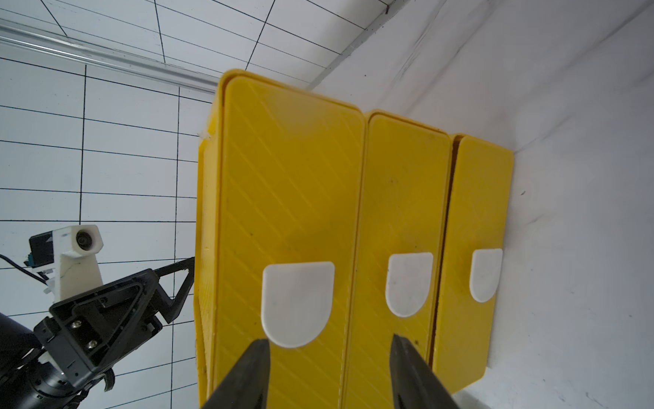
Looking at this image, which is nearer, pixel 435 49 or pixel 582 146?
pixel 582 146

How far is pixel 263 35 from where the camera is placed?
456 millimetres

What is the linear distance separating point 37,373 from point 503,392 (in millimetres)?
428

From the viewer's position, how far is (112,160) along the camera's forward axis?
537 millimetres

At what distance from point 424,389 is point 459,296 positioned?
0.137 meters

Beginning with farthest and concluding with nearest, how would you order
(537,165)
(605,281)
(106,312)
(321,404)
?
(106,312) → (537,165) → (605,281) → (321,404)

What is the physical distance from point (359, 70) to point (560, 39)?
27.9 centimetres

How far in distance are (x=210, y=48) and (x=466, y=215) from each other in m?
0.547

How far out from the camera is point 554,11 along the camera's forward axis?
190 millimetres

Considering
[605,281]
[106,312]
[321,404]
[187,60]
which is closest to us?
[321,404]

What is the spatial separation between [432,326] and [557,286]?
97 millimetres

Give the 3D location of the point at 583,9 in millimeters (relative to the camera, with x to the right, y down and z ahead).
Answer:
(179, -127, 176)

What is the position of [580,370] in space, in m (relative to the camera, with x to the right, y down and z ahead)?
(0.172, 0.105, 0.165)

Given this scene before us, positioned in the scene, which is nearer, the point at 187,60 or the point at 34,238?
the point at 34,238

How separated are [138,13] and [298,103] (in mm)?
492

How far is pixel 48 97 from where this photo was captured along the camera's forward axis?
19.23 inches

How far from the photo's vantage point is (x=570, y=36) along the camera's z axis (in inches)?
7.12

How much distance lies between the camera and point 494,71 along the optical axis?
0.743ft

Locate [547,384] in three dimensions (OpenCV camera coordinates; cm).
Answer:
(16.3, 12.4, 18.0)

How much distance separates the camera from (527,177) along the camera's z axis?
19.9 cm

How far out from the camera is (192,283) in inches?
11.97

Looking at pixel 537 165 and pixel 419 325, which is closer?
pixel 419 325

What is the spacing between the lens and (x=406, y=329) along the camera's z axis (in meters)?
0.160
